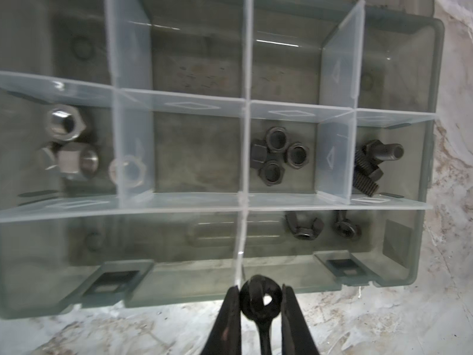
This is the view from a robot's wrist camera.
need width of the dark fastener seen at (275, 137)
Answer:
about 0.8 inches
Depth to the black nut seen at (297, 156), please.
Answer:
about 7.0 inches
How far does the dark fastener seen at (275, 137) lie from the point of view of this shot?
Answer:
about 6.8 inches
